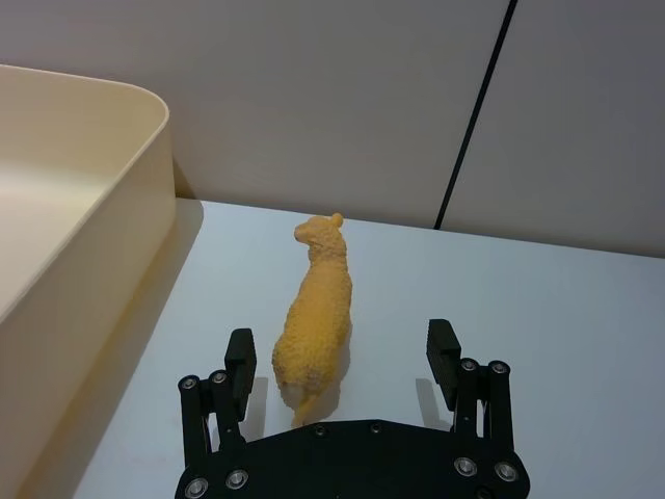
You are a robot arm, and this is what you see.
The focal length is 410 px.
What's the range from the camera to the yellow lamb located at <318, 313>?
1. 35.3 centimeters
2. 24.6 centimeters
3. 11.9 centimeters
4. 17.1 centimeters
4.
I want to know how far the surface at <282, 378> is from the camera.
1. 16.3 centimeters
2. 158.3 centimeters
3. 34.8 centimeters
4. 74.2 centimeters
1.
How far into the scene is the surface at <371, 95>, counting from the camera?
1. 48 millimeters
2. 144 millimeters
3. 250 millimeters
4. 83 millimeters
3.
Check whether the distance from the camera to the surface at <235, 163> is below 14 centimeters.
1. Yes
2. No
2.
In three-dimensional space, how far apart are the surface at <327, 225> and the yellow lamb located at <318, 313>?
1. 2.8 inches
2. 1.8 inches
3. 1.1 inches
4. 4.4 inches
2.
